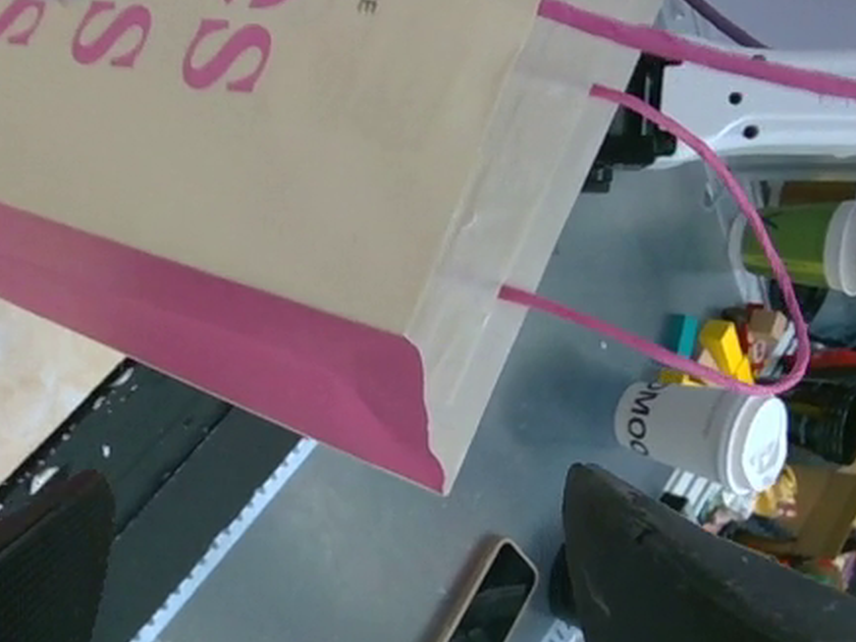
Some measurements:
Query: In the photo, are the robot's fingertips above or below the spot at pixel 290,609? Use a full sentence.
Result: In the photo, the robot's fingertips are above the spot at pixel 290,609.
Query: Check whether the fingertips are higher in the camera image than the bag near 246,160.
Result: No.
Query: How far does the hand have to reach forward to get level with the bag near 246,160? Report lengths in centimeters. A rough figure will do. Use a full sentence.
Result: Projected onto the approach axis, the distance from the fingertips to the bag near 246,160 comes to 6 cm.
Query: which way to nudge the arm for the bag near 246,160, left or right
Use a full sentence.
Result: To bring the tool in line with the bag near 246,160, nudge it left.
